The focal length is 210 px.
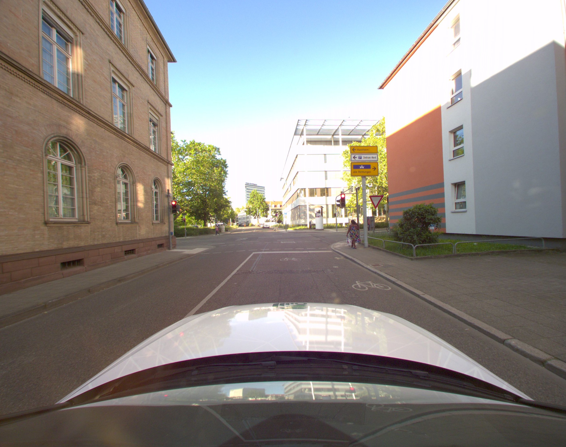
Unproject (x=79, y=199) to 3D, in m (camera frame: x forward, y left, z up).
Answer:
(7.75, 7.60, 0.81)

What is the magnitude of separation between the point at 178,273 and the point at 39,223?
406 cm

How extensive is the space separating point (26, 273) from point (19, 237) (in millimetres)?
979

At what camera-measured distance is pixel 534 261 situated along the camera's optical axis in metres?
6.09

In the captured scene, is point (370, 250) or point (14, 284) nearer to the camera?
point (14, 284)

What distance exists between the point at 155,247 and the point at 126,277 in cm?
599

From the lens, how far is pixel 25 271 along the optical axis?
5670 millimetres

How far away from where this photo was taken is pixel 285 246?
1352 centimetres

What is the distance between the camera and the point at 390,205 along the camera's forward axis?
17.0 meters

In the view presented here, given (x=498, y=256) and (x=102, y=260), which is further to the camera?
(x=102, y=260)

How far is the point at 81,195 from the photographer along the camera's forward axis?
25.4 feet

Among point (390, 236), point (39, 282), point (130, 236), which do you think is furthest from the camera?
point (390, 236)

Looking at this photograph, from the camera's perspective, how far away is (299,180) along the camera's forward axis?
4718 cm

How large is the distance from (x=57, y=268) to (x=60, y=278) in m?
0.32

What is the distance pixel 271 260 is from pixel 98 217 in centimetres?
702

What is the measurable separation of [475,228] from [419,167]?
16.9 ft

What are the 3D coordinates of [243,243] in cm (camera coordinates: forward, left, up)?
(1712, 352, -170)

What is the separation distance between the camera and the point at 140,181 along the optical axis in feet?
37.2

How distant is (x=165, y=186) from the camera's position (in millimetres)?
14211

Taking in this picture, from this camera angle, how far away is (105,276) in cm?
685

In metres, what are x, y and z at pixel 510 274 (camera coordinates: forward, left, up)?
(5.08, -5.36, -1.23)

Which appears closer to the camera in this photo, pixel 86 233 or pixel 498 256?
pixel 498 256

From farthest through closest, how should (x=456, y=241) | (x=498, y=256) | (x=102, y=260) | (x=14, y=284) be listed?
(x=456, y=241) → (x=102, y=260) → (x=498, y=256) → (x=14, y=284)
